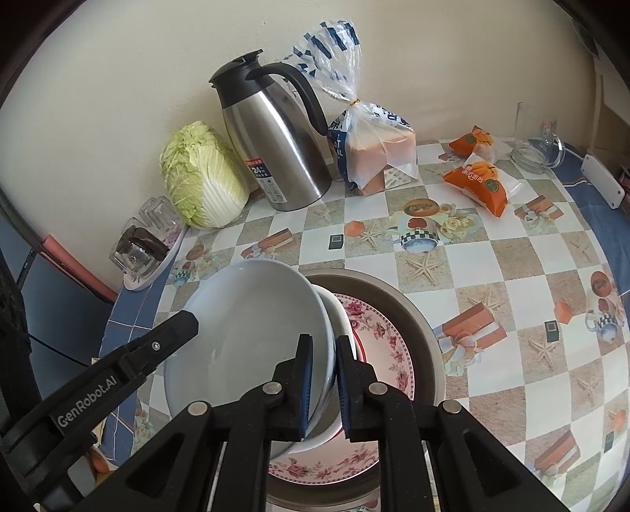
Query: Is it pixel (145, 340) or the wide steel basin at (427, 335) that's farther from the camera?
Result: the wide steel basin at (427, 335)
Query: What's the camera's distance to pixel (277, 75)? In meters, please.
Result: approximately 0.260 meters
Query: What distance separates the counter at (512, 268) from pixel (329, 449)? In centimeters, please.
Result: approximately 28.0 centimeters
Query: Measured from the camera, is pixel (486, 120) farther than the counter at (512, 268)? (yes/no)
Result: yes
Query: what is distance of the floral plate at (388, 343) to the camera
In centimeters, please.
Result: approximately 19.9 centimeters
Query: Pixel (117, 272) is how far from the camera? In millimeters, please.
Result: approximately 948 millimeters
